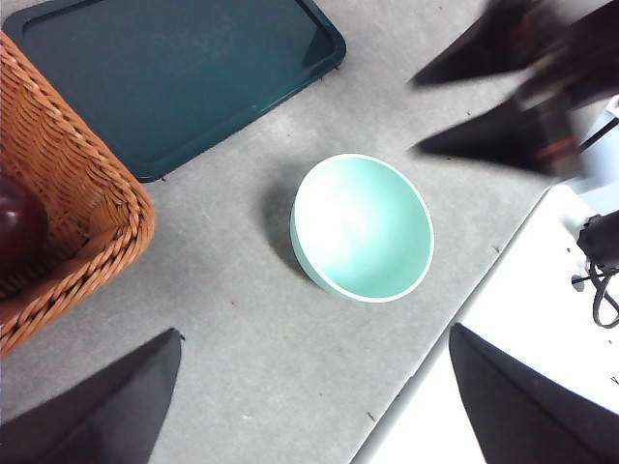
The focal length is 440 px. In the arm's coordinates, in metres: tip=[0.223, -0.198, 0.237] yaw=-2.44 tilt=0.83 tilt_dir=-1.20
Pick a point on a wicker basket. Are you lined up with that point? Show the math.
Wicker basket: at (100, 208)
Going straight down, the gripper lands at: (218, 391)
Offset right in the image ≈ -0.090 m
Offset up in the image ≈ 0.106 m
Image right, in the arm's axes = (cos(yaw), sin(yaw)) = (cos(-2.44), sin(-2.44)) = (-0.764, -0.645)
Image up, in the arm's axes = (-sin(yaw), cos(yaw)) = (0.645, -0.764)
Move = offset right * image right + offset up * image up = -0.090 * (-0.764, -0.645) + 0.106 * (0.645, -0.764) = (0.137, -0.023) m
Target = tip + move = (0.223, -0.198) + (0.137, -0.023) = (0.360, -0.221) m
Length of the move = sqrt(0.137^2 + (-0.023)^2) = 0.139 m
Lined up (within 0.02 m)? 0.139 >= 0.02, so no
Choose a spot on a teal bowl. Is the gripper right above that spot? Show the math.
Teal bowl: at (362, 232)
Going straight down, the gripper lands at: (218, 391)
Offset right in the image ≈ 0.118 m
Offset up in the image ≈ 0.138 m
Image right, in the arm's axes = (cos(yaw), sin(yaw)) = (cos(-2.44), sin(-2.44)) = (-0.764, -0.645)
Image up, in the arm's axes = (-sin(yaw), cos(yaw)) = (0.645, -0.764)
Move = offset right * image right + offset up * image up = 0.118 * (-0.764, -0.645) + 0.138 * (0.645, -0.764) = (-0.001, -0.182) m
Target = tip + move = (0.223, -0.198) + (-0.001, -0.182) = (0.222, -0.380) m
Length of the move = sqrt((-0.001)^2 + (-0.182)^2) = 0.182 m
Lined up (within 0.02 m)? 0.182 >= 0.02, so no
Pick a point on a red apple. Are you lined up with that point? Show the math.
Red apple: at (22, 210)
Going straight down, the gripper lands at: (218, 391)
Offset right in the image ≈ -0.124 m
Offset up in the image ≈ 0.088 m
Image right, in the arm's axes = (cos(yaw), sin(yaw)) = (cos(-2.44), sin(-2.44)) = (-0.764, -0.645)
Image up, in the arm's axes = (-sin(yaw), cos(yaw)) = (0.645, -0.764)
Move = offset right * image right + offset up * image up = -0.124 * (-0.764, -0.645) + 0.088 * (0.645, -0.764) = (0.151, 0.013) m
Target = tip + move = (0.223, -0.198) + (0.151, 0.013) = (0.374, -0.185) m
Length of the move = sqrt(0.151^2 + 0.013^2) = 0.152 m
Lined up (within 0.02 m)? 0.152 >= 0.02, so no
